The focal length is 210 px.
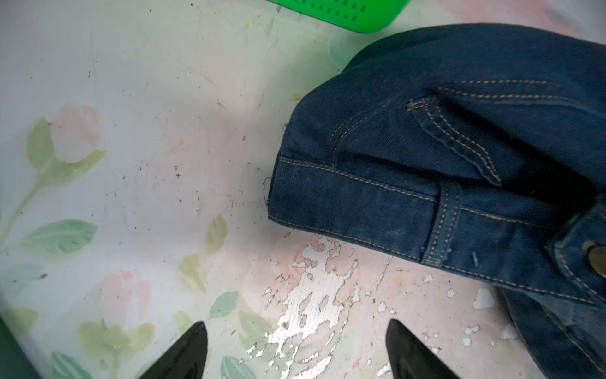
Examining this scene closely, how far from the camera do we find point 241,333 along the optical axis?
17.0cm

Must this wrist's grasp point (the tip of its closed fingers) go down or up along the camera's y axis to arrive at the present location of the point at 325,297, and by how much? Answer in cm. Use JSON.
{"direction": "down", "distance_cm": 2.9}

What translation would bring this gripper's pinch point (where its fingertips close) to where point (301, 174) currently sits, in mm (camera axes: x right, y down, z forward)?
(2, -64, 45)

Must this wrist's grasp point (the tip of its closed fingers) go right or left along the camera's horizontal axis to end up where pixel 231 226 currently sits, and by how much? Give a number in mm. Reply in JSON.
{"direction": "left", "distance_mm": 56}

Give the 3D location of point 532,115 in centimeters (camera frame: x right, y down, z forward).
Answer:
(13.2, -4.3, 12.0)

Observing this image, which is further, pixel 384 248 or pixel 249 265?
pixel 249 265

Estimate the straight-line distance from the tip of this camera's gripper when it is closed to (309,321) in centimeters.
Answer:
9.2

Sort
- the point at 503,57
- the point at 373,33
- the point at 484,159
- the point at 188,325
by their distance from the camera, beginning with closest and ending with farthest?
the point at 503,57 → the point at 484,159 → the point at 188,325 → the point at 373,33

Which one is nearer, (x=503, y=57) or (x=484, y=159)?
(x=503, y=57)

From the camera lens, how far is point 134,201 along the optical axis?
0.171 meters

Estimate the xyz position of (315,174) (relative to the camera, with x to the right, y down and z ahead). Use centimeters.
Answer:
(1.1, -1.3, 14.0)

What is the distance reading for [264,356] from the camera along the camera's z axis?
6.70 inches

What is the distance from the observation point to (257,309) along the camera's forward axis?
6.79 inches

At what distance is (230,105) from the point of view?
0.183 m

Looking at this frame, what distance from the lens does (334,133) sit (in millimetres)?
139

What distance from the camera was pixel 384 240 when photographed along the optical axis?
0.446ft

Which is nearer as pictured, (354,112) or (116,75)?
(354,112)

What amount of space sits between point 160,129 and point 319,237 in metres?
0.158

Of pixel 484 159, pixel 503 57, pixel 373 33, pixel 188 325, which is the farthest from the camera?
pixel 373 33

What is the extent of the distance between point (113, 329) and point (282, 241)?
5.62 inches

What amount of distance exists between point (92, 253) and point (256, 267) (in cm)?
12.8

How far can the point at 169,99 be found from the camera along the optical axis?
0.180 metres

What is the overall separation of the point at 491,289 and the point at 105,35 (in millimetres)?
395

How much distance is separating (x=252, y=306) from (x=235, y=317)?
1.5cm

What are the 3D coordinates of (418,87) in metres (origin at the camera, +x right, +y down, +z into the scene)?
(0.072, -0.062, 0.128)

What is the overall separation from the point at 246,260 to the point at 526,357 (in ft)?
0.853

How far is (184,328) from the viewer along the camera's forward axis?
16.6cm
